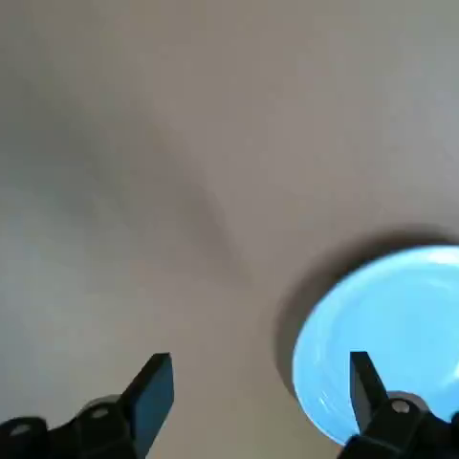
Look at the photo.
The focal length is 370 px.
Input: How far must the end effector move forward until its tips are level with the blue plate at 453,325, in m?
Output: 0.127 m
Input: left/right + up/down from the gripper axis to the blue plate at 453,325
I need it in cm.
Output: right 13.9 cm, down 3.3 cm
